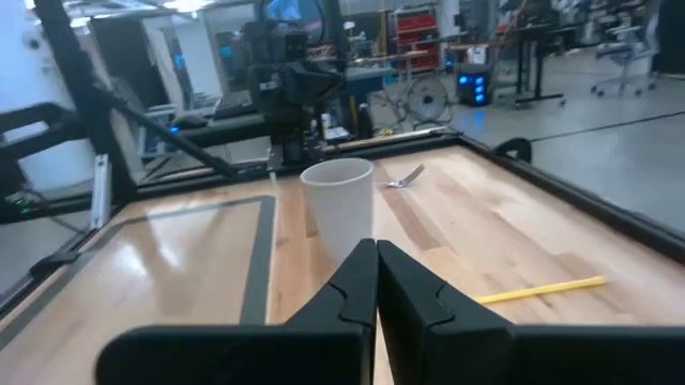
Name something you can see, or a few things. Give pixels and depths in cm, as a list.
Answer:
- cup [337, 206]: 37.4 cm

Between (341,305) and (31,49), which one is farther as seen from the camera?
(31,49)

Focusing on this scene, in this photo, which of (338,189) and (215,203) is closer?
(338,189)

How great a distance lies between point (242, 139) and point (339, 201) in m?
0.803

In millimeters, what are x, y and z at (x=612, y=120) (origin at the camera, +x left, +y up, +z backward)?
(-2716, 736, -3449)

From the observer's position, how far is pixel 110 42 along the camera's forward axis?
3.515 metres

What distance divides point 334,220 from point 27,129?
2.459 ft

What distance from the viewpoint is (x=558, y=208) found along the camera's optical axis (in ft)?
1.505

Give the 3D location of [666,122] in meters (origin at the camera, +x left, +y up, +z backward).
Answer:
(-2.995, 0.658, -3.178)

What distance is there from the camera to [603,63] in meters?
4.790

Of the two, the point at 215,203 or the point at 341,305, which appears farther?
the point at 215,203

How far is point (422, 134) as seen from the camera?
0.836 m

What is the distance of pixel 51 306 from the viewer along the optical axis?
41.2 cm

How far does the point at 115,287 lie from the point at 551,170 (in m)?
2.841

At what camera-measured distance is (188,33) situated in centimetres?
388.1

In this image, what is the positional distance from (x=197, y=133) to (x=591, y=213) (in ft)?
3.237

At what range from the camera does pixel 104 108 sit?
2.150ft

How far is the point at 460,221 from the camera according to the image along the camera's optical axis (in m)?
0.464
